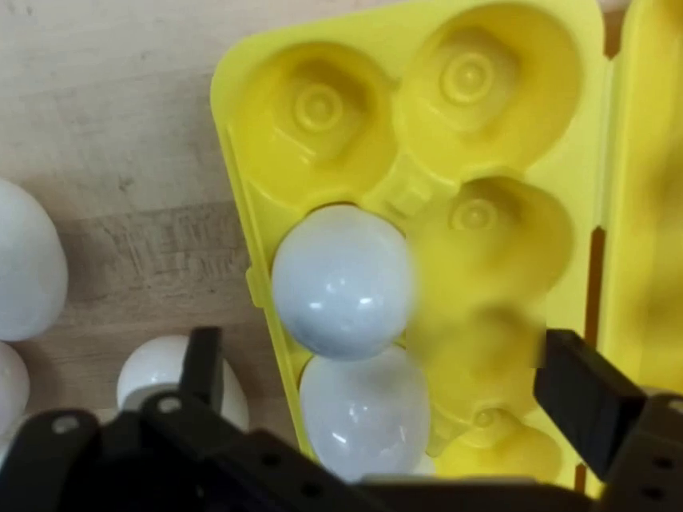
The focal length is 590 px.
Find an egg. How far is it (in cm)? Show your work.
Position in the image: (367, 412)
Opposite edges: (304, 423), (429, 406)
Apparent size = √((429 − 304)² + (423 − 406)²) = 126 px
Physical size ≈ 4.1 cm
Depth = focal length × physical size / apparent size = 590 × 4.1 / 126 = 19.2 cm
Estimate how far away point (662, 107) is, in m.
0.18
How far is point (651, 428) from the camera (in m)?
0.11
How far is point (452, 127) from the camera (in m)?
0.19
